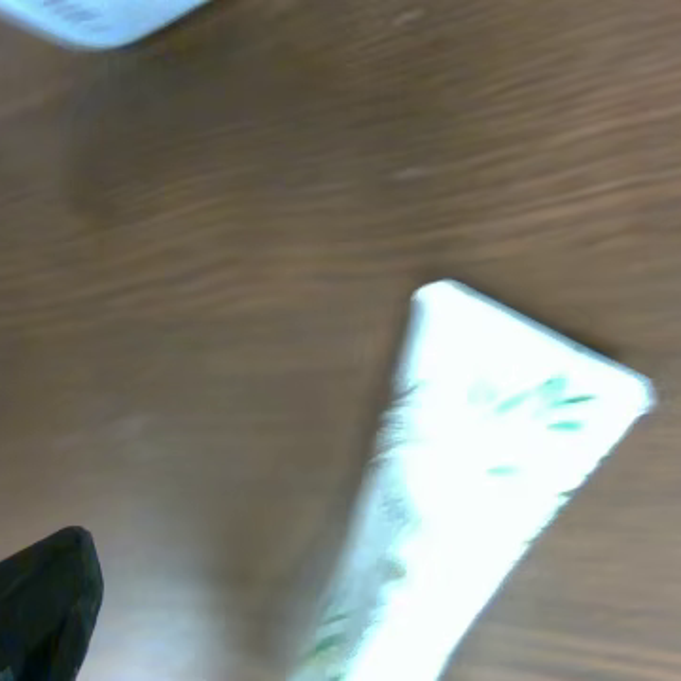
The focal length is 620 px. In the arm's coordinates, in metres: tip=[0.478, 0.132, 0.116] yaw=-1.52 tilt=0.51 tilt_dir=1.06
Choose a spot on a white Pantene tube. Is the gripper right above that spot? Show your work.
White Pantene tube: at (513, 409)
Going straight down, the gripper lands at: (559, 389)
Offset right in the picture ≈ -0.014 m
Offset up in the picture ≈ -0.008 m
Picture right, in the arm's axes = (cos(yaw), sin(yaw)) = (cos(-1.52), sin(-1.52)) = (0.051, -0.999)
Picture up, in the arm's axes = (-sin(yaw), cos(yaw)) = (0.999, 0.051)
Move = offset right · picture right + offset up · picture up = -0.014 · (0.051, -0.999) + (-0.008) · (0.999, 0.051) = (-0.009, 0.014) m
Target = tip + move = (0.478, 0.132) + (-0.009, 0.014) = (0.469, 0.146) m
Length of the move = √((-0.009)² + 0.014²) = 0.017 m
Lined up (within 0.02 m)? 0.017 < 0.02, so yes
